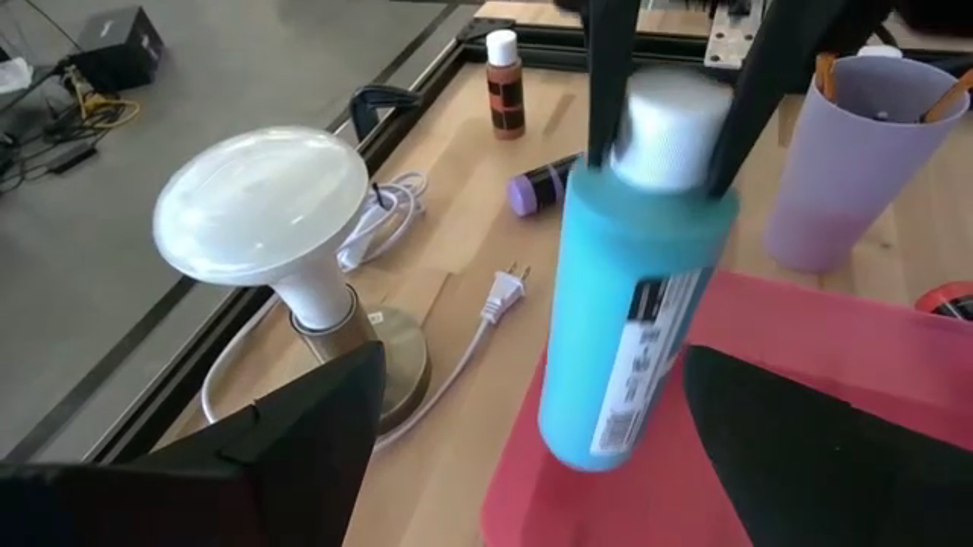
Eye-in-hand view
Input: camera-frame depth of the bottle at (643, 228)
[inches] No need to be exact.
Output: 5 inches.
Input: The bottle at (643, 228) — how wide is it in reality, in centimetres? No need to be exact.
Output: 4 centimetres.
